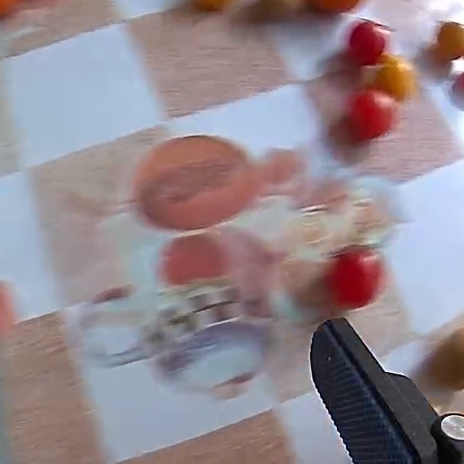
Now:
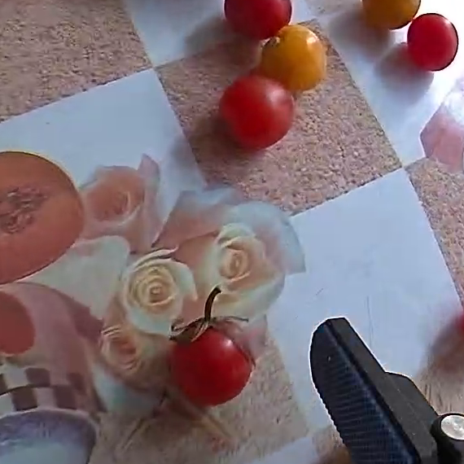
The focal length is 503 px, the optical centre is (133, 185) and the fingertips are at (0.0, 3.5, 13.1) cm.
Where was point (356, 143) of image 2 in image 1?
[435, 139]
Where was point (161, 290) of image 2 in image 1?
[315, 233]
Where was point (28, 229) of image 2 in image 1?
[220, 190]
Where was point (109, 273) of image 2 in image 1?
[279, 221]
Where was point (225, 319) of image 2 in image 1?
[360, 251]
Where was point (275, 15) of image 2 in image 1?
[378, 49]
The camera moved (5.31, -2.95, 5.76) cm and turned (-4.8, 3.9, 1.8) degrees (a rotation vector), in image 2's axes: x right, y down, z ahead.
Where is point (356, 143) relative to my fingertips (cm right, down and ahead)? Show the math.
In image 1: (435, 139)
Lens distortion: too large to triangulate
Depth ≈ 15.6 cm
Right of the camera ≈ 7.4 cm
Down from the camera ≈ -1.4 cm
From the fingertips = (right, down, depth) - fingertips = (7.4, -1.4, 15.6) - (0.0, 3.5, 13.1) = (7.4, -4.9, 2.5) cm
Would closing now pinch that exact spot? no
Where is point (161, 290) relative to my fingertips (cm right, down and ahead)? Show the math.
In image 1: (315, 233)
Lens distortion: too large to triangulate
Depth ≈ 14.3 cm
Right of the camera = (x - centre x) * depth / focal length = (161 - 133) * 14.3 / 503 = 0.8 cm
Down from the camera = (y - centre y) * depth / focal length = (290 - 185) * 14.3 / 503 = 3.0 cm
From the fingertips = (right, down, depth) - fingertips = (0.8, 3.0, 14.3) - (0.0, 3.5, 13.1) = (0.8, -0.5, 1.2) cm
Would closing now pinch that exact spot? maybe
